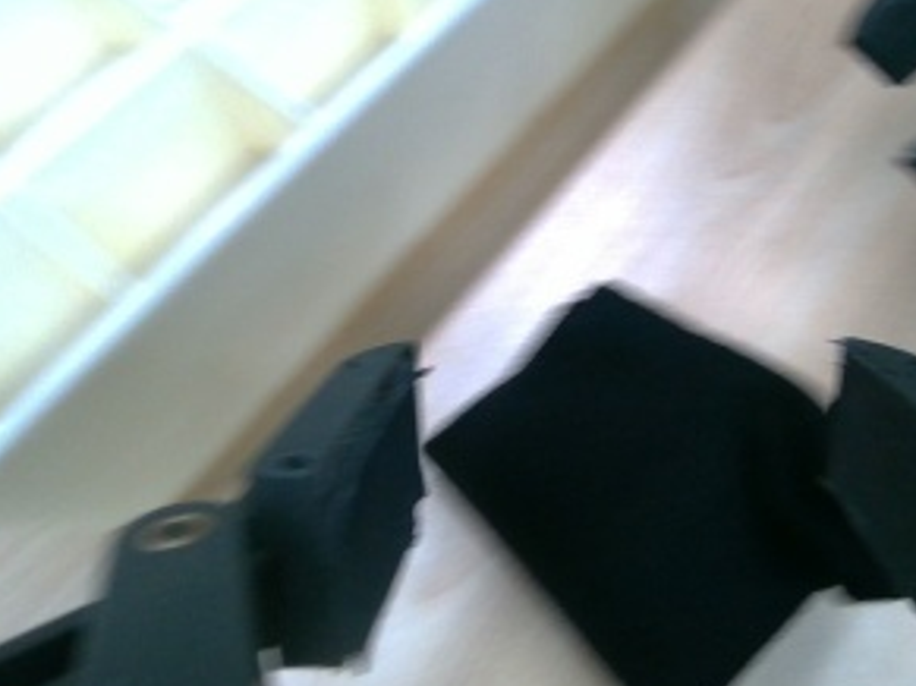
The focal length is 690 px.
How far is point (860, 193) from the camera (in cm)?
21.9
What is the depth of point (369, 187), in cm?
15.6
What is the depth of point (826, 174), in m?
0.221
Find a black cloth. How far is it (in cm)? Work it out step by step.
Position in the image: (634, 461)
Endpoints: (547, 341), (782, 620)
Apparent size = √((782 - 547)² + (620 - 341)²) = 365 px
Physical size ≈ 9.7 cm
Depth = focal length × physical size / apparent size = 690 × 9.7 / 365 = 18.3 cm
